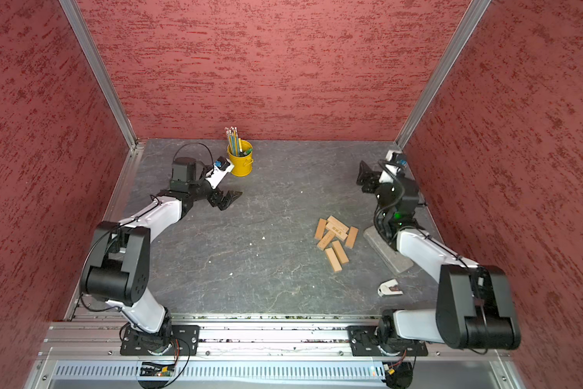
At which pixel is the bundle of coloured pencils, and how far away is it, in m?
(236, 145), 1.053 m
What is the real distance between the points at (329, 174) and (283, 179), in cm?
18.4
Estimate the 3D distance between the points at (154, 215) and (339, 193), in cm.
72.6
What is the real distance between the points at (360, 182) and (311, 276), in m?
0.328
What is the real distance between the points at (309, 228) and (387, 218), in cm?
32.0
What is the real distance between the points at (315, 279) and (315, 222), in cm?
19.9
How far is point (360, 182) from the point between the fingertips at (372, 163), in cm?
9.5
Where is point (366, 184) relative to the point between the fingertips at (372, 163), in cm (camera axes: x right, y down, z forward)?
-4.9, 6.2, -7.5
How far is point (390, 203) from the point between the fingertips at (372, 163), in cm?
20.3
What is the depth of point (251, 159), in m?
1.067
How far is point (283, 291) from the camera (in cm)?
84.2
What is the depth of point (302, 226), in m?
0.982
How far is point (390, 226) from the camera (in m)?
0.682
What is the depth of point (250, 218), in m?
0.998
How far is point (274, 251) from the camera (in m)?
0.922
